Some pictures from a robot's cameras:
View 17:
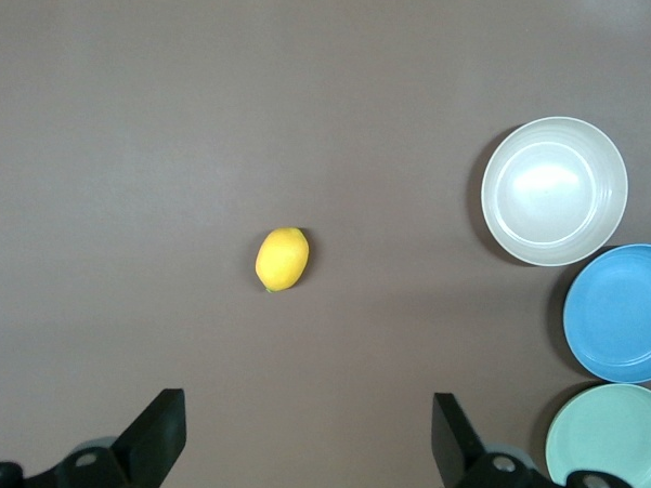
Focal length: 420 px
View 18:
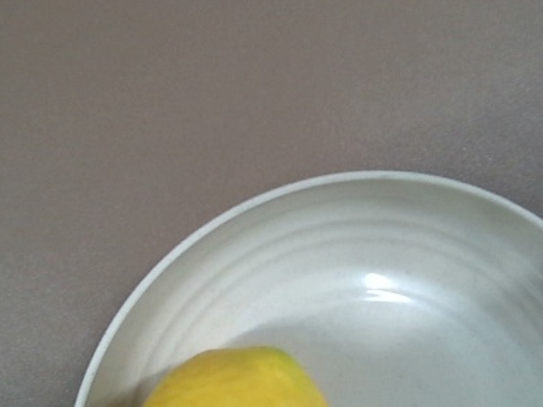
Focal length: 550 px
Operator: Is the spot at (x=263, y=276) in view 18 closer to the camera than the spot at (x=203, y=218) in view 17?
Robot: yes
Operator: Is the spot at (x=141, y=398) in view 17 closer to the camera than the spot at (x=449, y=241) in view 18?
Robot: no
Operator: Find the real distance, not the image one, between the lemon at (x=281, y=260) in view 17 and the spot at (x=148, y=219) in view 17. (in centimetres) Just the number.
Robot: 20.1
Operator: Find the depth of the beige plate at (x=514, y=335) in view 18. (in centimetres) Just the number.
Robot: 18.5
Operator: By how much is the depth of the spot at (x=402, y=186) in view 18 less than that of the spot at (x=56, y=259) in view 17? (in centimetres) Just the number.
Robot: 40.7
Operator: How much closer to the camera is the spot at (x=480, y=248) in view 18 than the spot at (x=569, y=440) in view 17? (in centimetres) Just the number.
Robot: 40.4
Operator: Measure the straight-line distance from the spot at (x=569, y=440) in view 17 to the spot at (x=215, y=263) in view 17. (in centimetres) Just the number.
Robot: 56.9
